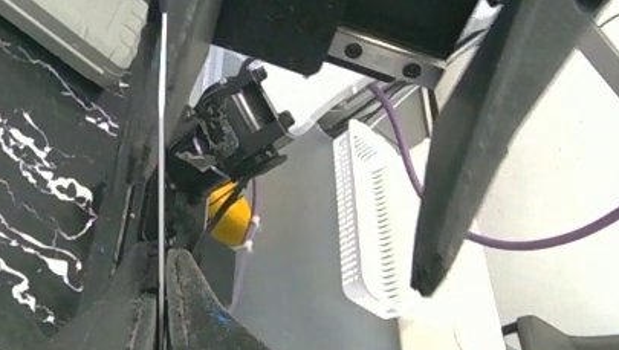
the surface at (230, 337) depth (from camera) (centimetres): 9
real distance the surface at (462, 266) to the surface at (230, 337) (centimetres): 81
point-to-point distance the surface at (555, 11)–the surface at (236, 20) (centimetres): 9
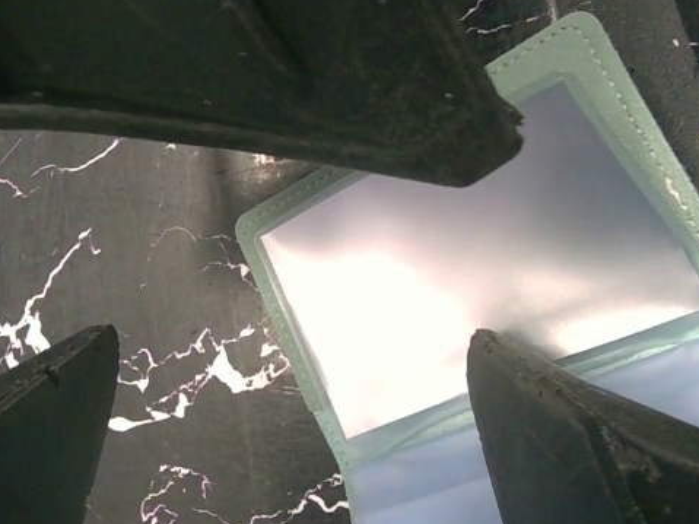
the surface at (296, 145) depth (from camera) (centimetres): 9
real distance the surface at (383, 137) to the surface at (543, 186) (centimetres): 7
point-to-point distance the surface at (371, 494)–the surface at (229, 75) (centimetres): 12
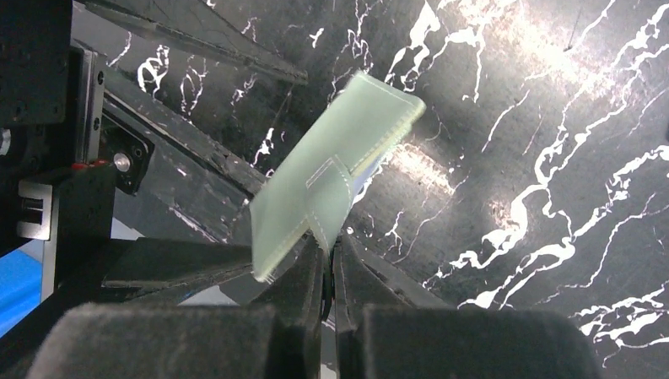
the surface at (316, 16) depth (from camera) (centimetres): 29
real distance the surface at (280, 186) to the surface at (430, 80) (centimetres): 16
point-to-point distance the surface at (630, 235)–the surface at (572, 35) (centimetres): 16
